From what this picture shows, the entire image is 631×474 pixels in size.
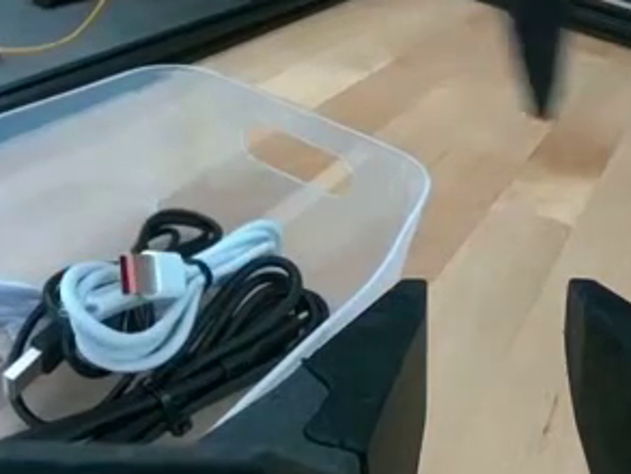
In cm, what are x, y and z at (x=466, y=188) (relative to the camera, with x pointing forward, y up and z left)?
(40.9, 2.9, -9.1)

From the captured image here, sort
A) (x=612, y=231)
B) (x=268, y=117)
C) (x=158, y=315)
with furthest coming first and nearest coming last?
(x=612, y=231)
(x=268, y=117)
(x=158, y=315)

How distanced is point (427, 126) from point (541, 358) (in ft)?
0.696

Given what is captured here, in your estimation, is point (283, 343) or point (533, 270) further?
point (533, 270)

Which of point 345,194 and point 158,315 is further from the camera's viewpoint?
point 345,194

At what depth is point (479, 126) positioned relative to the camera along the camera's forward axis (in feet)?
1.556

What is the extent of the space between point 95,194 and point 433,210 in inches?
6.92

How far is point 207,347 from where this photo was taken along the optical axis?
0.259 metres

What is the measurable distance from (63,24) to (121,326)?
2.787 meters

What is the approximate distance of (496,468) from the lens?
0.831 feet

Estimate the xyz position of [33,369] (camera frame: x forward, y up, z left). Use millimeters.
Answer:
(238, -41, 87)

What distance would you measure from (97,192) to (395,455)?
0.316 meters

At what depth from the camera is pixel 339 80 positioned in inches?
20.15

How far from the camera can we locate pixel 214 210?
1.205 feet

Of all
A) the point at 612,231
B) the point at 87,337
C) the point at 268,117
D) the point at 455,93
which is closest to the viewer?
the point at 87,337

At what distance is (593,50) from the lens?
632mm

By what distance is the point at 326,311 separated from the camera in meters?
0.299

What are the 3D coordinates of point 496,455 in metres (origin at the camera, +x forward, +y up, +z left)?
(0.258, -0.082, -0.068)

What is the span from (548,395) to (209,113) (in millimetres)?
197

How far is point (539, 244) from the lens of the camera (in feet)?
1.207

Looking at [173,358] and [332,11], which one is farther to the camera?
[332,11]

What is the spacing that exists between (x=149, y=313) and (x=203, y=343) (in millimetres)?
24

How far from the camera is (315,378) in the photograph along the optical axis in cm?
7.5
